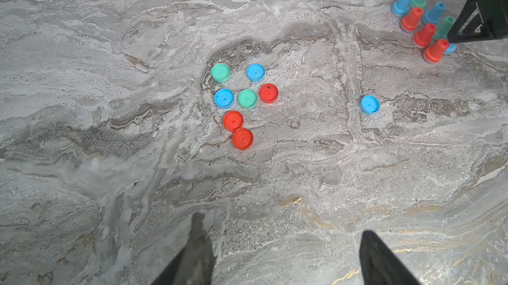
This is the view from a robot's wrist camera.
Question: Suppose a haze effect is added that grows stronger toward the top of the picture; which of the green cap located at (221, 70) or the red cap located at (233, 119) looks hazier?
Answer: the green cap

Question: If the image is revealed gradually from the bottom up, which of the green cap located at (221, 70) or the red cap located at (233, 119) appears last?
Answer: the green cap

